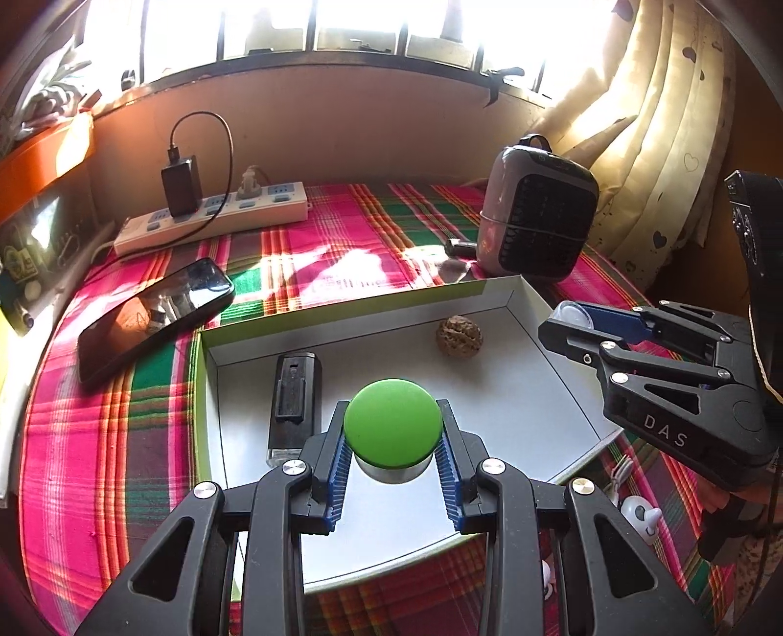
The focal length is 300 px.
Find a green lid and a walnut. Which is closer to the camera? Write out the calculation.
Green lid: at (392, 424), depth ≈ 9.6 cm
Walnut: at (458, 336), depth ≈ 19.1 cm
Compare the depths: 9.6 < 19.1
Closer to the camera: green lid
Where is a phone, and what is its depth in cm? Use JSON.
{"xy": [196, 292], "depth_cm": 21.0}
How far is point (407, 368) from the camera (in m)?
0.20
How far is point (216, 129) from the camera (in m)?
0.32
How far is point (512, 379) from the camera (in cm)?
20.2
